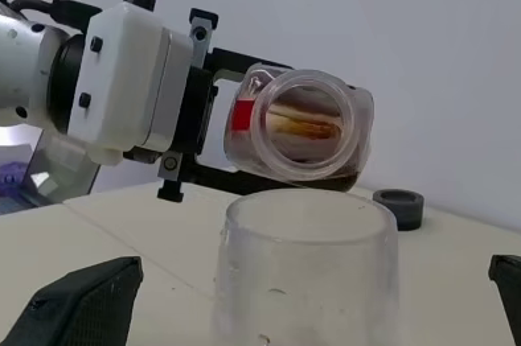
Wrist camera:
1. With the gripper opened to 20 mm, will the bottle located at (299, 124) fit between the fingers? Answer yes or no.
No
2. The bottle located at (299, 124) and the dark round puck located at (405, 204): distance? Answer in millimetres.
Approx. 424 mm
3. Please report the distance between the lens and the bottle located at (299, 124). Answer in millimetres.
Approx. 184 mm
